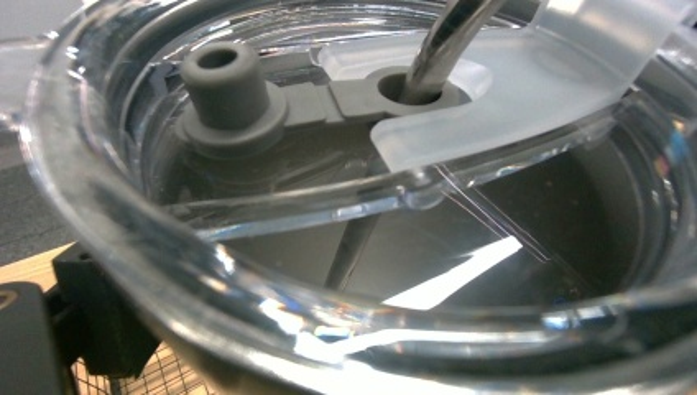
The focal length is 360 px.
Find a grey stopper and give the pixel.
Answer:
(222, 84)

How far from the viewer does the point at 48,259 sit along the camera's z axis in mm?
353

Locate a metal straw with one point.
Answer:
(447, 40)
